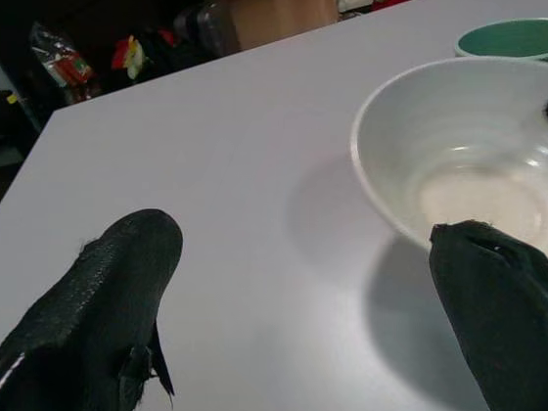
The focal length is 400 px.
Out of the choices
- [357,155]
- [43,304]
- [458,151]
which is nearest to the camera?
[43,304]

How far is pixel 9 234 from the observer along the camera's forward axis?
39.7 cm

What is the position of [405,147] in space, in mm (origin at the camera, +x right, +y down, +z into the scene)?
(84, -37, 255)

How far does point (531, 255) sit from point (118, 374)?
76 millimetres

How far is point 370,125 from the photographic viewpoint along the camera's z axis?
23.2 cm

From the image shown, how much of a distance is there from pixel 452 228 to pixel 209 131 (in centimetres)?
38.2

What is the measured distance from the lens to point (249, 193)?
1.137 ft

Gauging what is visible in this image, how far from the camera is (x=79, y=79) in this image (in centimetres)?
145.5

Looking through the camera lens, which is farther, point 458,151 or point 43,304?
point 458,151

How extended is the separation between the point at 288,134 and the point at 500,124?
19.8 centimetres

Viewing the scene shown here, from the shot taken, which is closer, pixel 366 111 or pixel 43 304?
pixel 43 304

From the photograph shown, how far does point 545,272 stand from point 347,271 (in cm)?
19.5

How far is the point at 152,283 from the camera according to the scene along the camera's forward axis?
83 millimetres

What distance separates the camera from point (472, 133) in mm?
259

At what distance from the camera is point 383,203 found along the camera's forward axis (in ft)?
0.597

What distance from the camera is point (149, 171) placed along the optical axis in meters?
0.416

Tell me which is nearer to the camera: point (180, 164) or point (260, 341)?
point (260, 341)

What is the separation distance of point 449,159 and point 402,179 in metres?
0.039

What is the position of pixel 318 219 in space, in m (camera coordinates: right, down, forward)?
(0.033, 0.011, 0.302)

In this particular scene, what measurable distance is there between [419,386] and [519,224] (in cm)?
11.1

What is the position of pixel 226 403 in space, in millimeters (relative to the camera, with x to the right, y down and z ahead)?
(-26, 107, 217)

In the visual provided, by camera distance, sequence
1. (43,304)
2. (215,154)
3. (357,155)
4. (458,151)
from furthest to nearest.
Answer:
1. (215,154)
2. (458,151)
3. (357,155)
4. (43,304)

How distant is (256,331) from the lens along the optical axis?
245 mm
